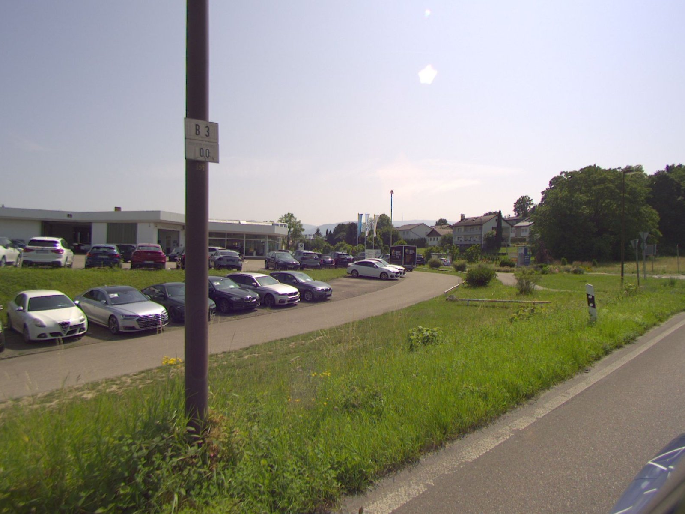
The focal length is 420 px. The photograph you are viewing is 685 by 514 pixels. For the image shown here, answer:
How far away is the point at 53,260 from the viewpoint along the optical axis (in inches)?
789

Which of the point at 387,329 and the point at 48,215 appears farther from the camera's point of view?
the point at 48,215

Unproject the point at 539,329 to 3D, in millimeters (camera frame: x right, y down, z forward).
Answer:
(3611, 1276, 8015)

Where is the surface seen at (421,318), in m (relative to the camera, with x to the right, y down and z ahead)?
(3.13, 2.35, 17.27)

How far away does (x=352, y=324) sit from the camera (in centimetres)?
1646

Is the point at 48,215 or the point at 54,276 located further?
the point at 48,215

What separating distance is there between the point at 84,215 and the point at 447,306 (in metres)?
49.4

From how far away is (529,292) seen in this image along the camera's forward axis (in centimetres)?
2353

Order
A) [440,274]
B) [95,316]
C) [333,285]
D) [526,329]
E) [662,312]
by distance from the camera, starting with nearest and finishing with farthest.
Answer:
[526,329] < [662,312] < [95,316] < [333,285] < [440,274]

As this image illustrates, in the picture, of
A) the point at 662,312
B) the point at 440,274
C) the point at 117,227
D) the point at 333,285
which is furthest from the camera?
the point at 117,227

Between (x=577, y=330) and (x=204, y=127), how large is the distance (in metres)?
7.28

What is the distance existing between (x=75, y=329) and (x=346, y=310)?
434 inches

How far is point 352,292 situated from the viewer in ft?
86.5

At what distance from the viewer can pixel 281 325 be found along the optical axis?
16.6 metres

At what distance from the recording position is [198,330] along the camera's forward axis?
15.8 metres

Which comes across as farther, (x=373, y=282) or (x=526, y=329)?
(x=373, y=282)

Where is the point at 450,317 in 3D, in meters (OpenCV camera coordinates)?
(4.30, 2.31, 17.30)

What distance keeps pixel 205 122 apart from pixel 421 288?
2677 cm

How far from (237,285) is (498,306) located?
1243 cm

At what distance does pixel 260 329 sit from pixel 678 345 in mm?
12160

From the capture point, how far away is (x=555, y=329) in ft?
27.2

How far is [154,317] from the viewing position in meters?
15.4

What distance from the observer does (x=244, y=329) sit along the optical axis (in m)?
15.7
